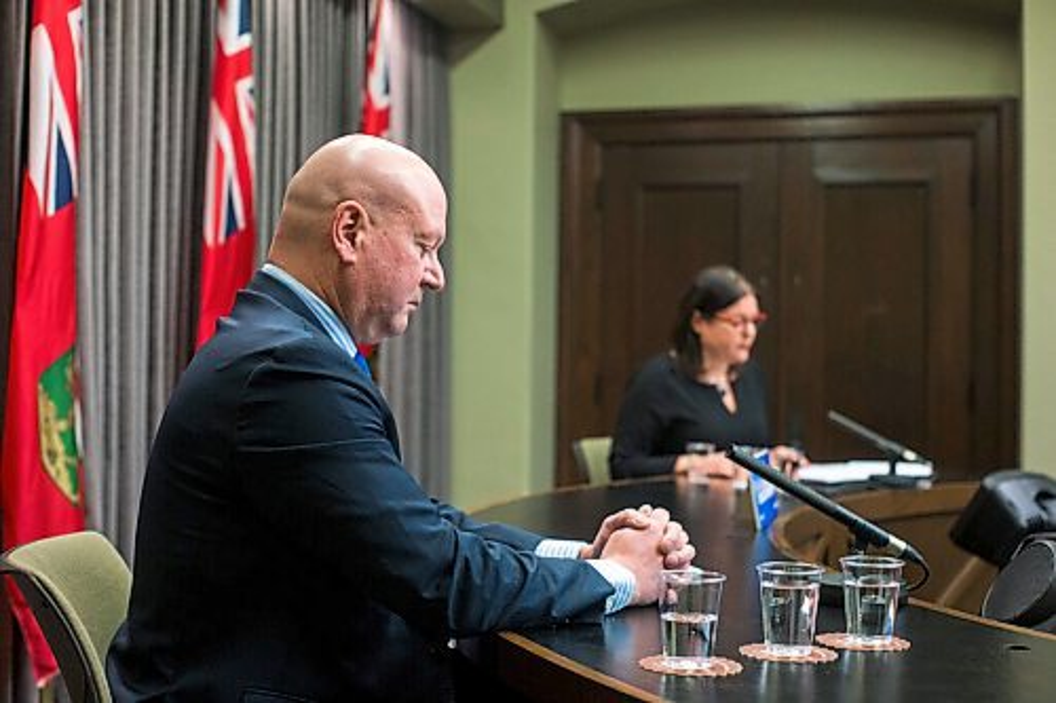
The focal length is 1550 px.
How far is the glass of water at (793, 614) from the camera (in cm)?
187.0
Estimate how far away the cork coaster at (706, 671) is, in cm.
179.8
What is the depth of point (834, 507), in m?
2.355
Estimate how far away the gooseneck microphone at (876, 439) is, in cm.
462.9
